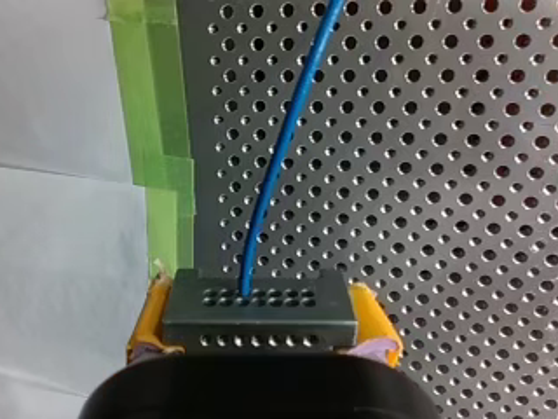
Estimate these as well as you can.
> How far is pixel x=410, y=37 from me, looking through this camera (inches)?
13.1 in
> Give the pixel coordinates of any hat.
not in the image
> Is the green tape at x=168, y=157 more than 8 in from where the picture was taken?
yes
